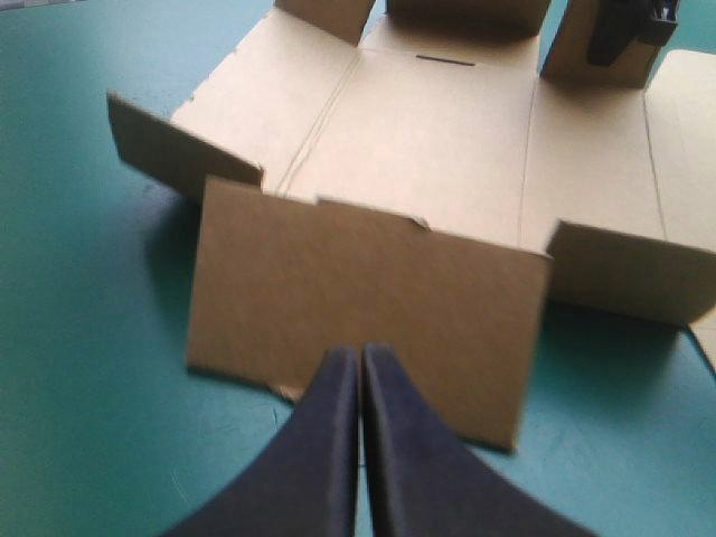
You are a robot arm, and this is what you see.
Is the surface at <338, 190> further back in the scene than the raised wall at <358, 302>? Answer in JSON.
Answer:
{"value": true}
Is the surface at <178, 148> further back in the scene than the surface at <397, 30>? Answer in JSON.
Answer:
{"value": false}
Is the surface at <473, 87> further back in the scene than the surface at <500, 492>? Answer in JSON.
Answer:
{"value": true}
Is the surface at <536, 88> further back in the scene than the surface at <670, 348>? Answer in JSON.
Answer:
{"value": true}
